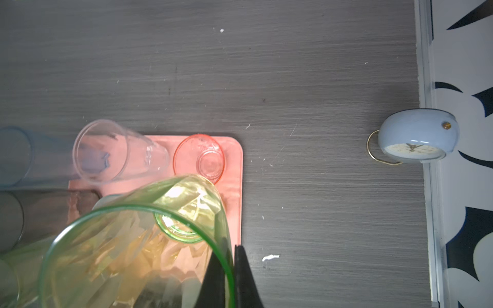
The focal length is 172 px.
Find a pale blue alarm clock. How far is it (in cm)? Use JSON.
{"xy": [416, 139], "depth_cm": 24.7}
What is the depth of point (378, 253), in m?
0.317
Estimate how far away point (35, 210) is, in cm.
25.0
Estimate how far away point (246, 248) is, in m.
0.341
